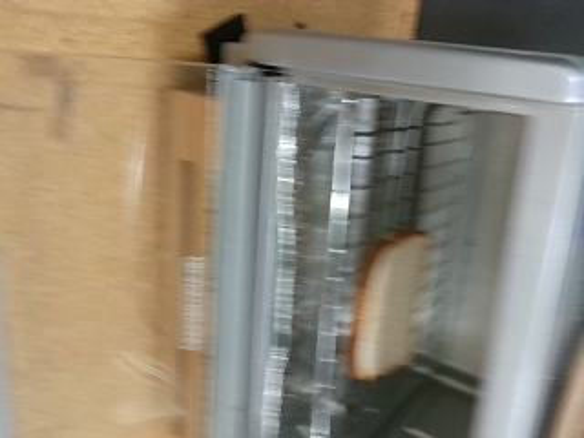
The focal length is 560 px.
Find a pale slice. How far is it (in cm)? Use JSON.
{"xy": [384, 329], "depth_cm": 37.0}
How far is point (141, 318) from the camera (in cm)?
39.4
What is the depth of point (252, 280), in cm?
36.4
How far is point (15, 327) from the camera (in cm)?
31.7
